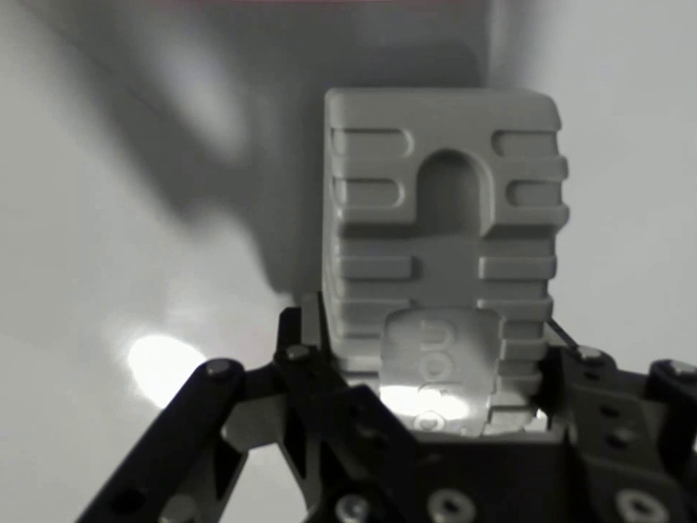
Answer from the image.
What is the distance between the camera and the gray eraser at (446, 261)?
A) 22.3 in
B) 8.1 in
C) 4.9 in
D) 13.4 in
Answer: C) 4.9 in
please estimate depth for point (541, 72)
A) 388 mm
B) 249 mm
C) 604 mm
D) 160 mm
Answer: D) 160 mm
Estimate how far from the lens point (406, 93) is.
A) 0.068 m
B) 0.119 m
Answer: B) 0.119 m
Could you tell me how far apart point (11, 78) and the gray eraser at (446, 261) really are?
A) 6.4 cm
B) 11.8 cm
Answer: B) 11.8 cm
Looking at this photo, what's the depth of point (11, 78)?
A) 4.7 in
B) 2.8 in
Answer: A) 4.7 in
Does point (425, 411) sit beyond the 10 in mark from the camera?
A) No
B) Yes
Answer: A) No
